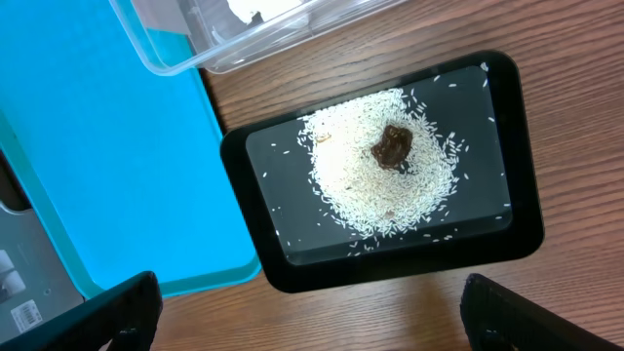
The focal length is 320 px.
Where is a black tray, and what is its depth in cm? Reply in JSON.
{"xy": [492, 220], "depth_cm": 31.7}
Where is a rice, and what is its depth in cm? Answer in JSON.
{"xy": [369, 191], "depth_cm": 33.0}
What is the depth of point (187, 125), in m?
0.36
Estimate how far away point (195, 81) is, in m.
0.34
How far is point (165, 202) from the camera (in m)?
0.39
